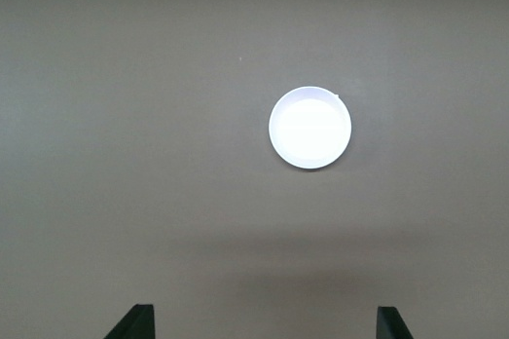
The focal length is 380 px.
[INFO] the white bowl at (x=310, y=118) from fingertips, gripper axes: 40 mm to the right / 106 mm up / 432 mm forward.
